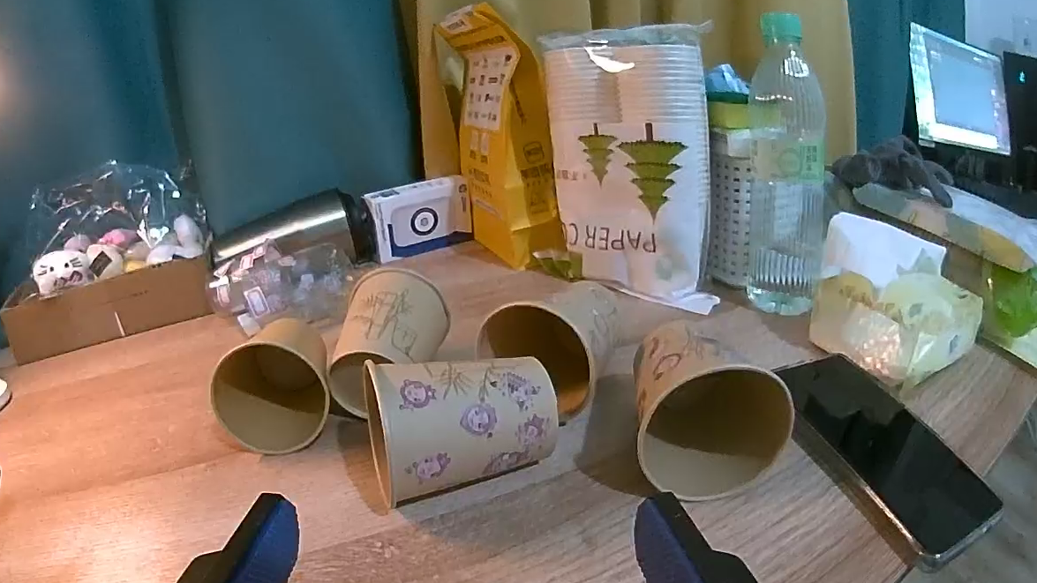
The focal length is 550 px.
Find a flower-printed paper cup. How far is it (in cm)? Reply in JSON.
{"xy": [447, 422], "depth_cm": 23.1}
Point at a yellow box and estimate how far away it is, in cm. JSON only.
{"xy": [506, 143], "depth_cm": 47.8}
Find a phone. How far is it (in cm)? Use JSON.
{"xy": [853, 426], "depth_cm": 24.3}
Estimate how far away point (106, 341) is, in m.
0.478
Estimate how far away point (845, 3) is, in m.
0.591
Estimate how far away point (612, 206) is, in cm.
42.1
